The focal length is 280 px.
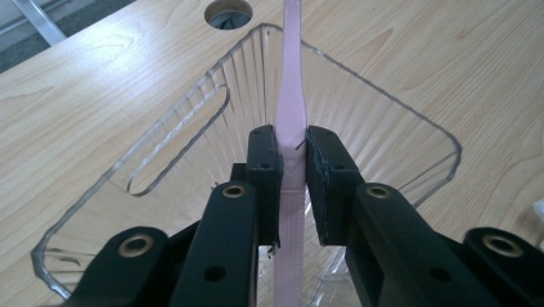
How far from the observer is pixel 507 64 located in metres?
0.25

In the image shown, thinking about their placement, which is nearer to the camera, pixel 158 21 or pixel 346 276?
pixel 346 276

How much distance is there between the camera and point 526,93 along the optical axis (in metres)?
0.24

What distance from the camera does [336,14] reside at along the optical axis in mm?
282

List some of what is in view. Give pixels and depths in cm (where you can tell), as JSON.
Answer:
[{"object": "toothbrush", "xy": [291, 122], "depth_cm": 10.2}, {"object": "clear box", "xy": [412, 116]}]

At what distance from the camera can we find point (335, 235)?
84mm

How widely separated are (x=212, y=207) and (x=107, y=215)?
1.79 inches

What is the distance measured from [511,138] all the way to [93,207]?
28.2 cm

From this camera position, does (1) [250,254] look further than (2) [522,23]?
No

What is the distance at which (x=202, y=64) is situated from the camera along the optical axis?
253 mm

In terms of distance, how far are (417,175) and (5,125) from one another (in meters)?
0.30

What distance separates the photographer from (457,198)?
19.9 centimetres

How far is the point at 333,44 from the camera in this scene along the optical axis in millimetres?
264

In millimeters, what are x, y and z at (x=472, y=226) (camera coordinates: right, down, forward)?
(138, 50, 190)

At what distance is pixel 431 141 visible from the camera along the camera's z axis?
0.343ft

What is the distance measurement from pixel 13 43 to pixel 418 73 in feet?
4.70

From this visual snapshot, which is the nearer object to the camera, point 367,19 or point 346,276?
point 346,276

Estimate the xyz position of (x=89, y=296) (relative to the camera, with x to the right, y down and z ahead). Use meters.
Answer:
(-0.032, 0.025, 0.048)
